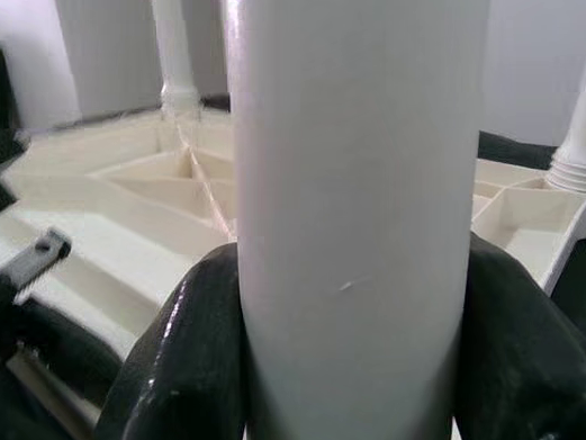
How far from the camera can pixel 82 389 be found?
0.615 feet

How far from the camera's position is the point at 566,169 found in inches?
12.93

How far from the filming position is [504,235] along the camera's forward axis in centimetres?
32.8

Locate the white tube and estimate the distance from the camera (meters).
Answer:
[350, 206], 0.057 meters

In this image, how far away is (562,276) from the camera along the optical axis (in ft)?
1.00

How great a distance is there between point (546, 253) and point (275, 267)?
0.963 feet

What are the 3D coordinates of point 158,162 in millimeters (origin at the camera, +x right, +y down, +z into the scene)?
(-127, -54, 428)

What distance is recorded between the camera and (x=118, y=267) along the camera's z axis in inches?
11.06

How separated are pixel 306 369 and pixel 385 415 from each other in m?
0.01

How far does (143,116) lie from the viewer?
58.8 cm

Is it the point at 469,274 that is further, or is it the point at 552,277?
the point at 552,277

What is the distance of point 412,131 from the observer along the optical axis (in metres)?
0.06

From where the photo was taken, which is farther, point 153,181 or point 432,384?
point 153,181

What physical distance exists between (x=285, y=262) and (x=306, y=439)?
1.04 inches

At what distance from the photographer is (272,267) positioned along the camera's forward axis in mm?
62

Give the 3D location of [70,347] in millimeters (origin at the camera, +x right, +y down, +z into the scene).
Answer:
(-90, 51, 185)

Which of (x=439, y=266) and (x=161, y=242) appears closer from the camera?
(x=439, y=266)

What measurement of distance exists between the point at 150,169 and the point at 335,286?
0.39 m
